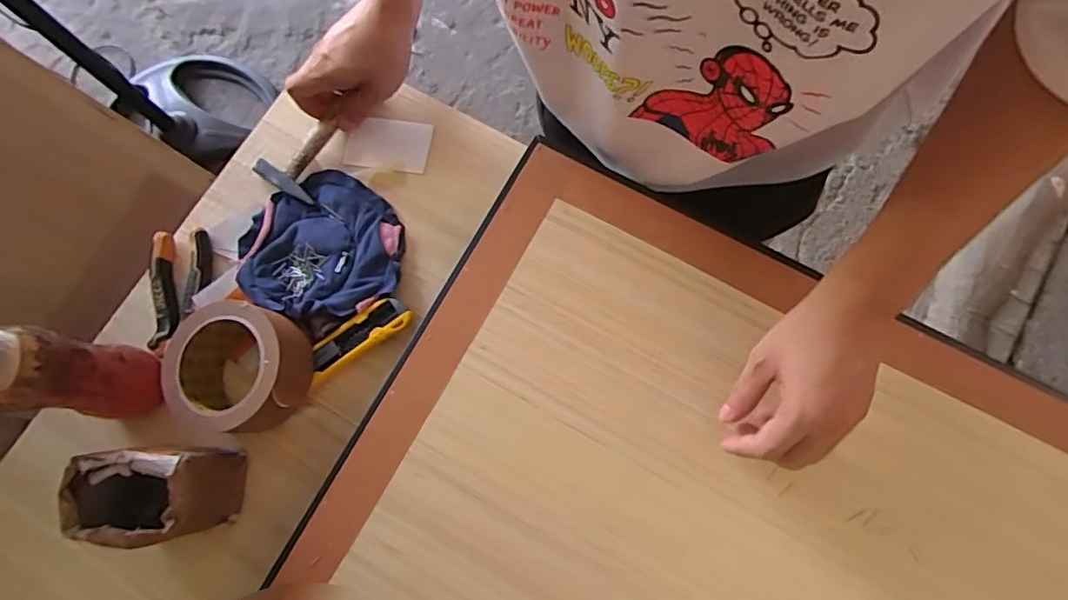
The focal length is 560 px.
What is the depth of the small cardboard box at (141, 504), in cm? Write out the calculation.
Opposite edges: (58, 500), (244, 496)
True size ~ 14.7 cm
Size in the image = sqrt((244 - 58)**2 + (500 - 496)**2) = 186 px
Distance = focal length * true size / size in the image = 560 * 14.7 / 186 = 44.3 cm
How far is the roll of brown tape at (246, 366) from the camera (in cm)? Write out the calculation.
Opposite edges: (161, 365), (314, 365)
True size ~ 12.8 cm
Size in the image = 314 - 161 = 153 px
Distance = focal length * true size / size in the image = 560 * 12.8 / 153 = 46.8 cm
